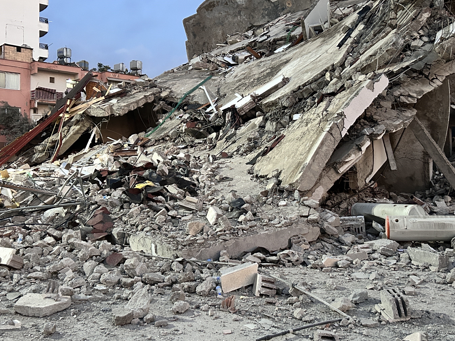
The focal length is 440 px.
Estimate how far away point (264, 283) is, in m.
3.78
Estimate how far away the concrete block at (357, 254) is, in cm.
500.0
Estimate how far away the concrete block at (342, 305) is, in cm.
339.6
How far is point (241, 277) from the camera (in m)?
3.85
